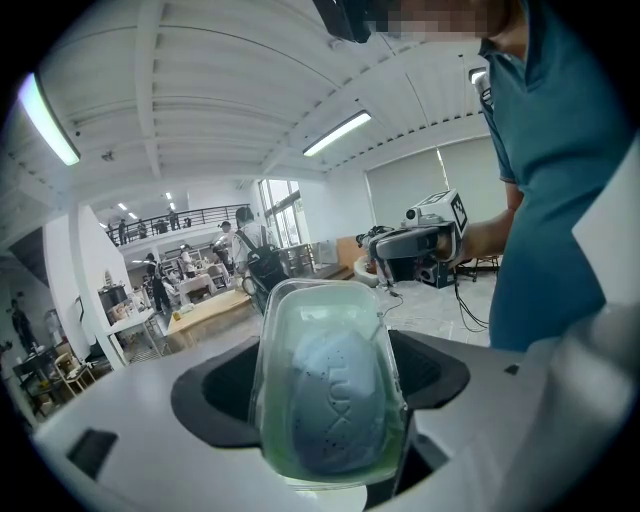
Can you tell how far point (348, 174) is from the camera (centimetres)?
347.8 centimetres
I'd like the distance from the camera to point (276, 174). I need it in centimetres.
282.6 centimetres
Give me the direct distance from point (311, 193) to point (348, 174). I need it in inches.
54.6 inches
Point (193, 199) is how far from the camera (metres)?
5.338 metres
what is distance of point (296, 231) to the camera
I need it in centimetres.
577.8 centimetres
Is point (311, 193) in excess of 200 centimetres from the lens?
yes
